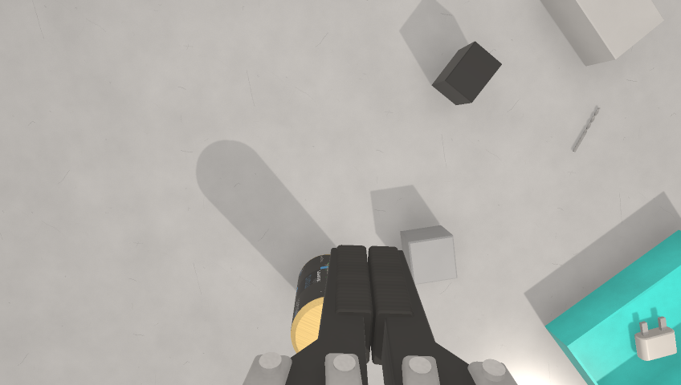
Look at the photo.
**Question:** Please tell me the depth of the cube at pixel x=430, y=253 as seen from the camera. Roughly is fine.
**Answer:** 42 centimeters

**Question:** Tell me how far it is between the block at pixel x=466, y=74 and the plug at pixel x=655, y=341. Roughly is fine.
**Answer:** 38 centimeters

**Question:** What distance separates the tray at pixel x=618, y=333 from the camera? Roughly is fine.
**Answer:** 49 centimeters

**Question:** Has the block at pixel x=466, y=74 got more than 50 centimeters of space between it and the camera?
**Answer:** no

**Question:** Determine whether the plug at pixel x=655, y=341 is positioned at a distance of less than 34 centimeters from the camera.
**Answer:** no

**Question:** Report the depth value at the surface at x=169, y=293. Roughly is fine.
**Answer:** 46 centimeters

